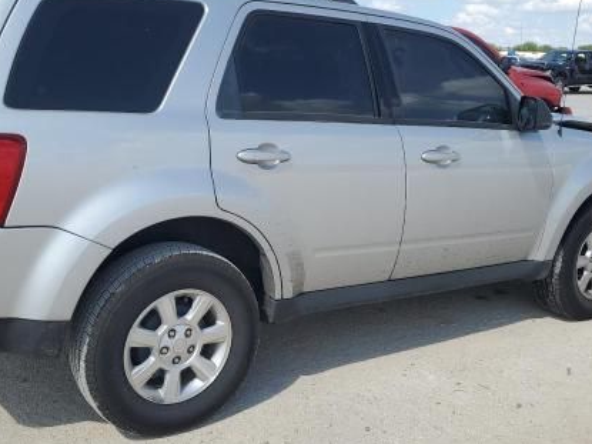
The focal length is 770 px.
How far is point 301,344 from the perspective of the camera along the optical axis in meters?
4.28

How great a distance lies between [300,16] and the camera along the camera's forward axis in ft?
11.6

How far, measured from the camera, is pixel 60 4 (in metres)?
2.88

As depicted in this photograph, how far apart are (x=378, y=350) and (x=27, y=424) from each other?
189 cm

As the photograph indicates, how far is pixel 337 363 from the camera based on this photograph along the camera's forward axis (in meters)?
4.05

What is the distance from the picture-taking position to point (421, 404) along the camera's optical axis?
362 centimetres

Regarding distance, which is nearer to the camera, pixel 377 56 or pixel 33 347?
pixel 33 347

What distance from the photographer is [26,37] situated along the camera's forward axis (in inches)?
110

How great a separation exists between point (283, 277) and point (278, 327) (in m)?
1.14

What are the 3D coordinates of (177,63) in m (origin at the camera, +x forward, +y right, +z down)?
(3.13, -0.49, -0.65)

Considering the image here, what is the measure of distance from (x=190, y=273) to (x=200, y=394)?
0.55 meters

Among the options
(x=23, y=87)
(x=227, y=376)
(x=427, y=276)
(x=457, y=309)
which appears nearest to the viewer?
(x=23, y=87)

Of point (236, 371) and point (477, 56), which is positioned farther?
point (477, 56)

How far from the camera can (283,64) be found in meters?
3.45

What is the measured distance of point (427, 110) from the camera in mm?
3954

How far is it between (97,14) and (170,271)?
3.43 feet

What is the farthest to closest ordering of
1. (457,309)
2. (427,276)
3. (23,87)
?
1. (457,309)
2. (427,276)
3. (23,87)

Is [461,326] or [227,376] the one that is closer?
[227,376]

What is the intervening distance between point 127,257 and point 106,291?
17 centimetres

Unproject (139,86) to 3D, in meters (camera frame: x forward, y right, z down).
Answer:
(3.02, -0.62, -0.54)

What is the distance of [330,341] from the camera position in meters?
4.34

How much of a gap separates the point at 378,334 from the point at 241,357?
1.33 m

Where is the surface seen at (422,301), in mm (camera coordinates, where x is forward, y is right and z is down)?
(5111, 836, 526)
